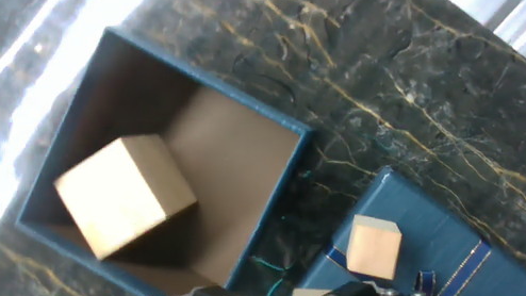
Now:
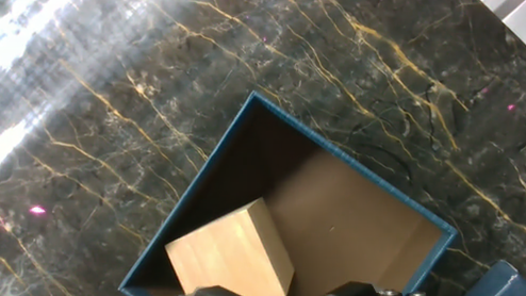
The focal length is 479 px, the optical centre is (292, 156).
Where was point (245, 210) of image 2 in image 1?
[120, 139]
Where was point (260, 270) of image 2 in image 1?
[141, 193]
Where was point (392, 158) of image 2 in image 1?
[274, 82]
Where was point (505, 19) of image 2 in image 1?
out of view
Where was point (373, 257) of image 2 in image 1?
[268, 178]
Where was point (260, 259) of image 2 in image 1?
[139, 182]
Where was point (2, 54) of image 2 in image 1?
out of view
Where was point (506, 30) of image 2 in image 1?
out of view
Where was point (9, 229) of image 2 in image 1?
out of view
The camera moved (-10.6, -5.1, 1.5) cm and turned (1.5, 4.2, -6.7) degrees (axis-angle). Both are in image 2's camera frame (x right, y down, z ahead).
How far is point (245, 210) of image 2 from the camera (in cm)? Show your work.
In image 1: (120, 139)
Lens distortion: small
With the camera's turn undone = (120, 139) rotated by (-1.5, -4.2, 6.7) degrees = (82, 129)
Disparity in x = 82 - 245 = -163 px
Pixels from centre = 82 - 292 = -210 px
Depth = (focal length * move right - pixels from centre * move ahead) / disparity = (479 * (-10.6) - (-210) * 1.5) / (-163) = (-5077.4 - (-315)) / (-163) = -4762.4 / (-163) = 29.2 cm
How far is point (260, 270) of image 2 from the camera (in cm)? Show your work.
In image 1: (141, 193)
Lens distortion: small
With the camera's turn undone = (141, 193) rotated by (-1.5, -4.2, 6.7) degrees = (97, 186)
Disparity in x = 97 - 260 = -163 px
Pixels from centre = 97 - 292 = -195 px
Depth = (focal length * move right - pixels from centre * move ahead) / disparity = (479 * (-10.6) - (-195) * 1.5) / (-163) = (-5077.4 - (-292.5)) / (-163) = -4784.9 / (-163) = 29.4 cm
